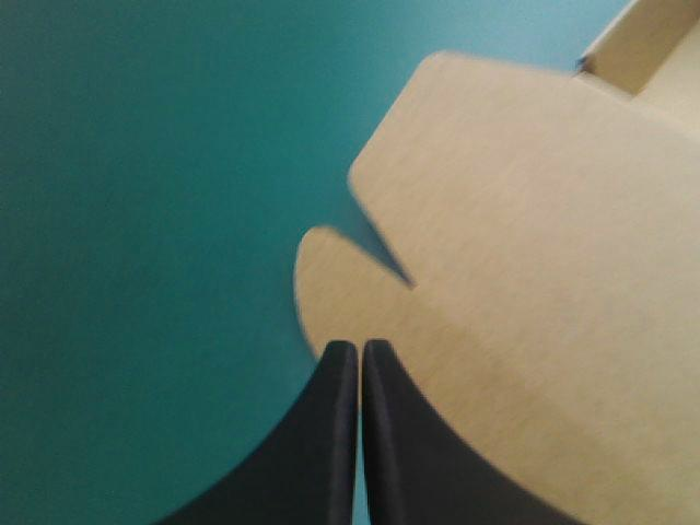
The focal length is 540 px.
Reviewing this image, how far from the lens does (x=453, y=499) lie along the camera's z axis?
0.064m

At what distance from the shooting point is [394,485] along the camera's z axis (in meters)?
0.068

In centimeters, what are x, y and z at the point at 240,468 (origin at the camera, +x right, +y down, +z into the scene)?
(-1.5, 3.1, 7.3)

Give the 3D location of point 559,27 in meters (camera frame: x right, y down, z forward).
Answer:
(0.177, -0.177, 0.460)

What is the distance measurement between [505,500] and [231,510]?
0.104 ft

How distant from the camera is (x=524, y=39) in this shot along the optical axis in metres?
0.460

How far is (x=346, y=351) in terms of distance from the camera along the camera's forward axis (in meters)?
0.111

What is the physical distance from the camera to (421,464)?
2.86 inches

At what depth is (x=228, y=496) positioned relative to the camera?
0.213ft

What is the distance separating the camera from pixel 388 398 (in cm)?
9.2

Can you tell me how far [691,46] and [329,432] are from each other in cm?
48.0

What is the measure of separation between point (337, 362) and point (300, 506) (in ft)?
0.144

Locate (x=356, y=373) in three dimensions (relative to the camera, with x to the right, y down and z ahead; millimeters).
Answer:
(1, 26, 104)

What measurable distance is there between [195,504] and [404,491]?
0.081ft

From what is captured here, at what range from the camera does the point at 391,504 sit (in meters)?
0.065

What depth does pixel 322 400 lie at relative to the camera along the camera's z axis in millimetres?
91
